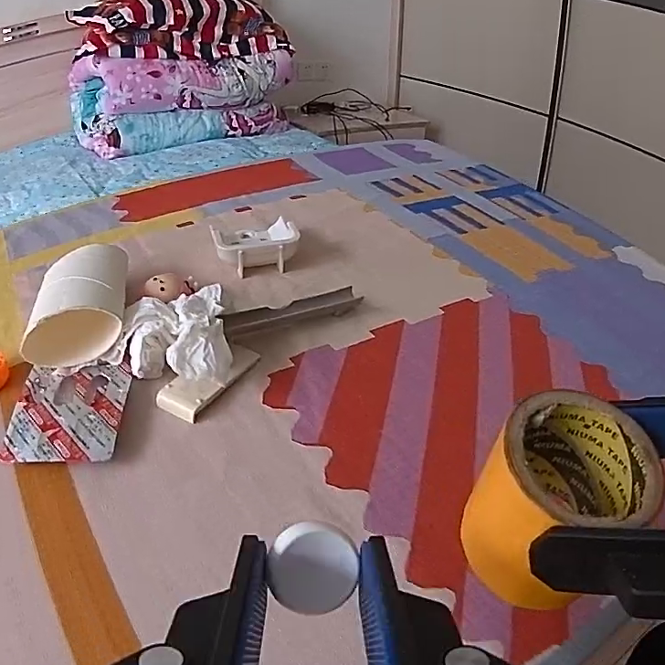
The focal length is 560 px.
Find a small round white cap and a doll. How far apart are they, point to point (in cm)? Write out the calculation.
Small round white cap: at (312, 566), depth ≈ 11.7 cm
Doll: at (164, 286), depth ≈ 30.4 cm
Offset in the image plane ≈ 13.4 cm
Depth offset = 30.4 - 11.7 = 18.7 cm
Total distance = √(offset in the image plane² + depth offset²) = √(13.4² + 18.7²) = 23.0 cm
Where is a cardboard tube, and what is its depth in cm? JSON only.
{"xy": [78, 322], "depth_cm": 25.9}
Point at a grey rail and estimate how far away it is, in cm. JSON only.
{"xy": [297, 313], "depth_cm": 30.3}
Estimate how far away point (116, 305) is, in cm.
27.0
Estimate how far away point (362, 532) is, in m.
0.219
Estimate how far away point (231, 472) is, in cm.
23.9
